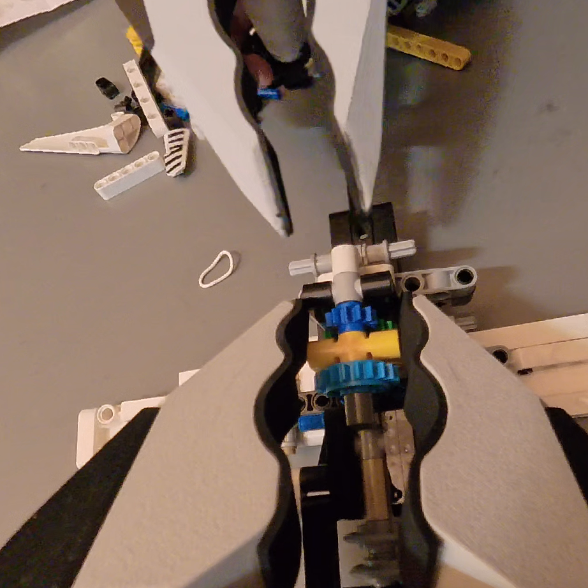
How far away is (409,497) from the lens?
7.3 centimetres

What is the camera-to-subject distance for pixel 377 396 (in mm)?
126

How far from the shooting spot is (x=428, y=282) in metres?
0.156

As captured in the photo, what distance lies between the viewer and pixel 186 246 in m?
0.262
